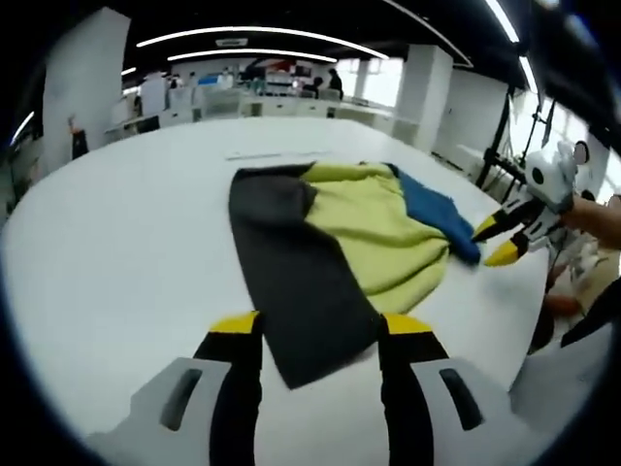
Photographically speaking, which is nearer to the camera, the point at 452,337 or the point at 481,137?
the point at 452,337

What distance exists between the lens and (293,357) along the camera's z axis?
0.130 meters

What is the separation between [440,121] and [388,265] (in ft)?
15.289

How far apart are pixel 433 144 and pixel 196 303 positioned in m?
4.792

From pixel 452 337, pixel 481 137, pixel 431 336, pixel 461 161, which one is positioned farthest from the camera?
pixel 461 161

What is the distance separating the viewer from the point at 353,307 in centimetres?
16.3

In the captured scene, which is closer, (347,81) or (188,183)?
(188,183)

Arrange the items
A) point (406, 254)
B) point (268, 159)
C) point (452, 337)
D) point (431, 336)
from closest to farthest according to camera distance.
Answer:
point (431, 336)
point (452, 337)
point (406, 254)
point (268, 159)

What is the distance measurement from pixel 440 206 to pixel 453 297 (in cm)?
17.3

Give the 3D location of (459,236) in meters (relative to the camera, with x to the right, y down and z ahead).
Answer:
(0.197, 0.009, 0.241)

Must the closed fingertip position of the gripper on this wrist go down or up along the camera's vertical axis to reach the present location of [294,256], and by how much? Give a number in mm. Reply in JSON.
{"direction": "up", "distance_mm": 23}

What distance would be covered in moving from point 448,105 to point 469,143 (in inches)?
39.47

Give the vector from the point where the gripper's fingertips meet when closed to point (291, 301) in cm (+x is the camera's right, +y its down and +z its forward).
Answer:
(-2.1, 1.1, 4.5)

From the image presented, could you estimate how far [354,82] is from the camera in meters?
4.806

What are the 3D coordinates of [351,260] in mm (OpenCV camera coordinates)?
(35, 33, 218)

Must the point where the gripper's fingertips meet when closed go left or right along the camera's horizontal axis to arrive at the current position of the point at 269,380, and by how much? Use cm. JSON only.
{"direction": "left", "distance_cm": 3.2}

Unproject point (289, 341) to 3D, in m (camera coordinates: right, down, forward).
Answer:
(-0.023, 0.085, 0.140)

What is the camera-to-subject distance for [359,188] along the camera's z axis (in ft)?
1.175

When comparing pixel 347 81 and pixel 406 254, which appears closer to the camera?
pixel 406 254

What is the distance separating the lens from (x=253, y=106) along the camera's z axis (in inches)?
77.40

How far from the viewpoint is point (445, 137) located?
3673 millimetres

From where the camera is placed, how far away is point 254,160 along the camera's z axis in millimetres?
411

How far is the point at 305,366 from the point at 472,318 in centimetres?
18.3

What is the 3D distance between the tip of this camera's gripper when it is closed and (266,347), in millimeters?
55

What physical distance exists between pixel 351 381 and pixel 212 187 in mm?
328

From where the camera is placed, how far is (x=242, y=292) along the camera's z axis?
0.171 m

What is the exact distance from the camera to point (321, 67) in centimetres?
473.2
